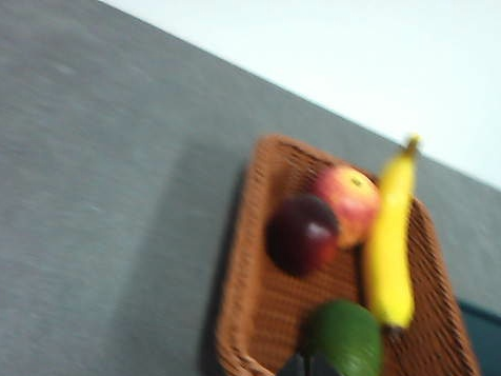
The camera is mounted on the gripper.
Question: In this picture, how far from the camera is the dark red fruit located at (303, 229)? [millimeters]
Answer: ~377 millimeters

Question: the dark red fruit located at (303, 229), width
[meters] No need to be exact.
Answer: ~0.06 meters

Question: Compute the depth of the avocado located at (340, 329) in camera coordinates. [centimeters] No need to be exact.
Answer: ~32 centimeters

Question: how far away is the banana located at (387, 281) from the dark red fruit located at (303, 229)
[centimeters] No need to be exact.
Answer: ~9 centimeters

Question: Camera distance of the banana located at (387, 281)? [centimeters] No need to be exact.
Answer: ~40 centimeters

